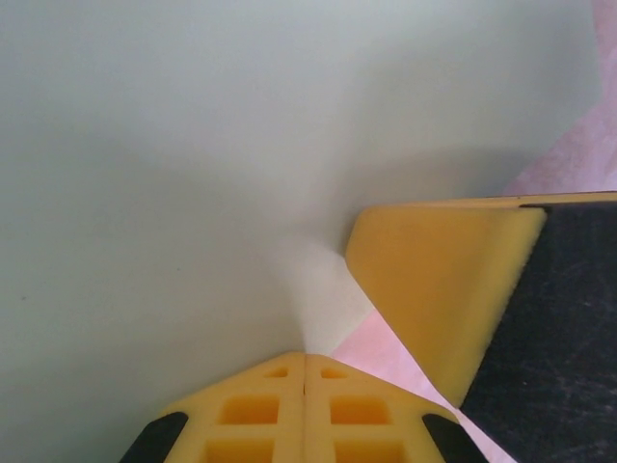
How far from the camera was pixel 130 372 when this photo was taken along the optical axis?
0.071 metres

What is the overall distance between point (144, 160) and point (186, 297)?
0.027 metres

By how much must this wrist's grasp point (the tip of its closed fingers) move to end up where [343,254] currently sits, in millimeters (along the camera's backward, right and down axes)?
(-1, 9, -29)

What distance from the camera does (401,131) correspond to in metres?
0.094

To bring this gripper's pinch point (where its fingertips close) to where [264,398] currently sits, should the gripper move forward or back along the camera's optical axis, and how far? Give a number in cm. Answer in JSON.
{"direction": "back", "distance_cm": 2.2}

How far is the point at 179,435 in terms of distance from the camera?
0.058 m

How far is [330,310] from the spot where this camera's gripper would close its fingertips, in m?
0.017

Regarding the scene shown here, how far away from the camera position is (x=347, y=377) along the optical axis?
78 millimetres

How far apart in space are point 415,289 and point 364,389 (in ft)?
0.073

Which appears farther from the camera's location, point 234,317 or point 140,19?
point 234,317

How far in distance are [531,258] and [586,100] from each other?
137 millimetres

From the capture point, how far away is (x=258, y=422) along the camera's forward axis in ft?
0.242

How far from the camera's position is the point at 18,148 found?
53mm

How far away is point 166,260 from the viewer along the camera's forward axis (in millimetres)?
69

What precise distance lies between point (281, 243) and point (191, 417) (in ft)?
0.123

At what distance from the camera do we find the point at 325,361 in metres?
0.086

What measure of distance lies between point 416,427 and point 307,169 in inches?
2.07

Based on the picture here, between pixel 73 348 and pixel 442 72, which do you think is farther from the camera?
pixel 442 72

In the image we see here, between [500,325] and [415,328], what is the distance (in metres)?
0.016

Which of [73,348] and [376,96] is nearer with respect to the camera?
[73,348]

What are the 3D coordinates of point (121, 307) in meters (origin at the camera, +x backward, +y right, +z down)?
(-0.067, -0.032, 0.013)

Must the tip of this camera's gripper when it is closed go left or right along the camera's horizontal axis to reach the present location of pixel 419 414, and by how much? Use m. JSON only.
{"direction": "right", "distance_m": 0.019}

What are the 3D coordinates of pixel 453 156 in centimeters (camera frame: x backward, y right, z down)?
(-10.9, 4.3, -2.2)

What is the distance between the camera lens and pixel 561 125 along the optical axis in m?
0.140

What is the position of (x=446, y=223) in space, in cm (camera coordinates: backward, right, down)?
(-6.2, 2.4, -0.2)
